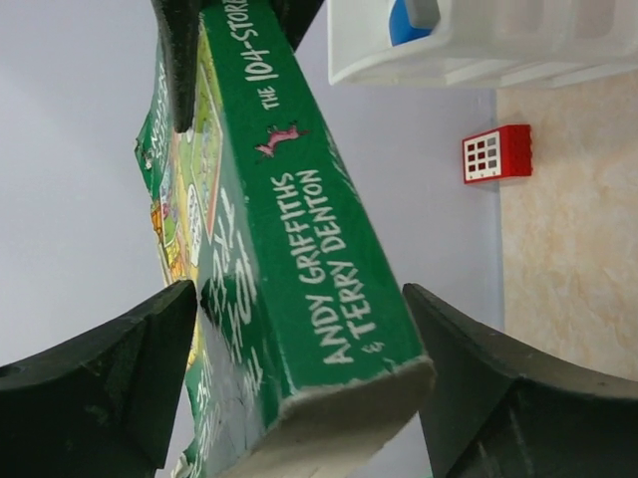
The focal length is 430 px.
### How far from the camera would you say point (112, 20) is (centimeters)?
51.0 cm, roughly.

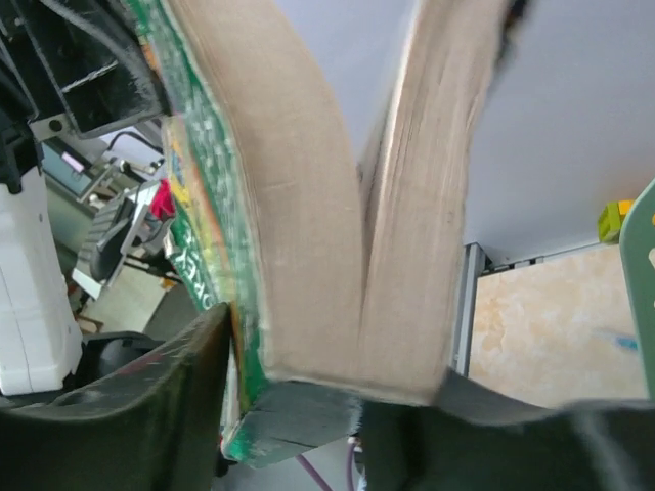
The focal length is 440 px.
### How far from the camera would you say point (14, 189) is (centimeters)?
29.1 cm, roughly.

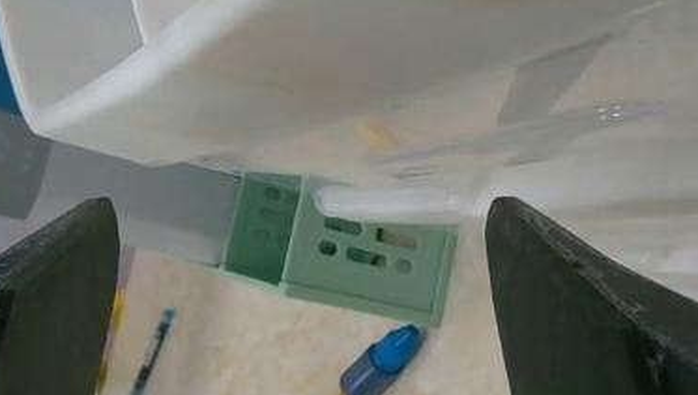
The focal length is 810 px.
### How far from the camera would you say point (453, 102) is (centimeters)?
12.2 cm, roughly.

